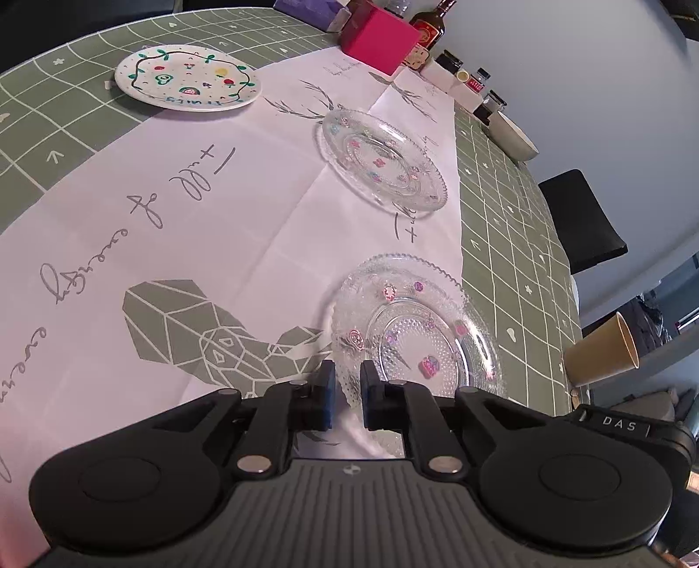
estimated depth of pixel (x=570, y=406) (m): 0.299
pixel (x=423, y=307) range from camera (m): 0.236
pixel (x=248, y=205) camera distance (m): 0.200
